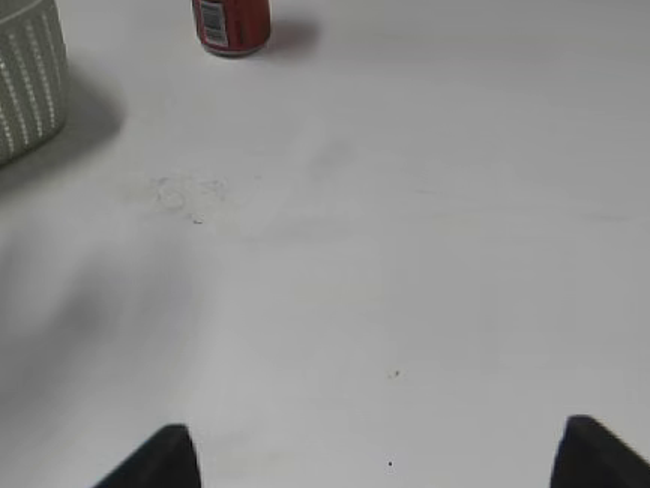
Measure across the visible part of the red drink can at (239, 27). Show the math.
Physical size ≈ 5.5 cm
Edges: (195, 27), (270, 27)
Size in pixels = 270 − 195 = 75 px
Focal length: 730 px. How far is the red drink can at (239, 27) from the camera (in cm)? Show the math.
Depth = focal length × physical size ÷ size in pixels = 730 × 5.5 ÷ 75 = 53.5 cm
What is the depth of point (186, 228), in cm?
44.9
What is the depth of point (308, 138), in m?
0.505
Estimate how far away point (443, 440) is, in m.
0.364
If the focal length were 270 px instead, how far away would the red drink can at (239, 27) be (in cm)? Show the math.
Depth = focal length × physical size ÷ size in pixels = 270 × 5.5 ÷ 75 = 19.8 cm
